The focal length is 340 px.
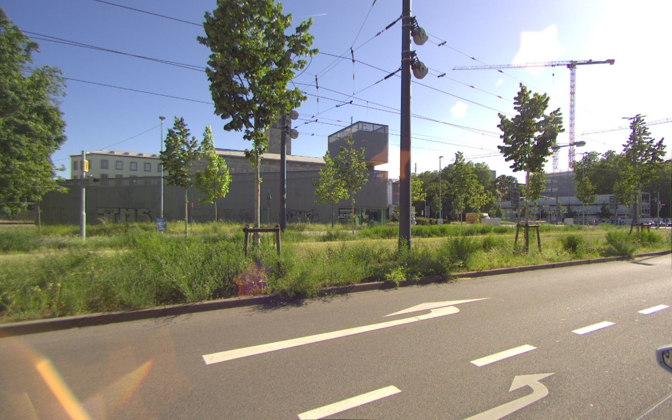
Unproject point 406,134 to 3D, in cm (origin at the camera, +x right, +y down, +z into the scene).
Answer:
(204, -227, 1040)

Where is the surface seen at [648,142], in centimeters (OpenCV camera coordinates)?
(1483, -323, 1648)

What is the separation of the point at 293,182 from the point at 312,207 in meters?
3.75

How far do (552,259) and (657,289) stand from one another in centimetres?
343

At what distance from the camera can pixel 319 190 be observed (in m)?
35.7

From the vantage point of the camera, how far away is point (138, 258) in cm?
605

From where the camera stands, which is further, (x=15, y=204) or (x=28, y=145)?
(x=15, y=204)

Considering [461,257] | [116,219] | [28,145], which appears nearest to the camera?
[461,257]

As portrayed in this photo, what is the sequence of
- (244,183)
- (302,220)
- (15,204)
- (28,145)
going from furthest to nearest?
(302,220), (244,183), (15,204), (28,145)

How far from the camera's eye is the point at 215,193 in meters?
36.9

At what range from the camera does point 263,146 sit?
6898mm

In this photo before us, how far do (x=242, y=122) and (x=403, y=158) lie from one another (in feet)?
17.7

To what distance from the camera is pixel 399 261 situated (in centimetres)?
901

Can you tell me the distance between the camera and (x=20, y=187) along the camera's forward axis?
88.0ft

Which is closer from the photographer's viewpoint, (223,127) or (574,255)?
(223,127)

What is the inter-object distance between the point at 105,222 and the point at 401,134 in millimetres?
26089

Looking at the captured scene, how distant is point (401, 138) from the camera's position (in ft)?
34.3

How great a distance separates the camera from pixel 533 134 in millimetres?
11957

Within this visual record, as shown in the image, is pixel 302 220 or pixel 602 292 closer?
pixel 602 292

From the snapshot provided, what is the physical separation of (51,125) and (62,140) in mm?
2527

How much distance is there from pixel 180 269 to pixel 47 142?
30.2 metres

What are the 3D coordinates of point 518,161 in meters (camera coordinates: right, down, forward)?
(6.53, -1.79, 12.50)

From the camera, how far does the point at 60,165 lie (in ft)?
82.0
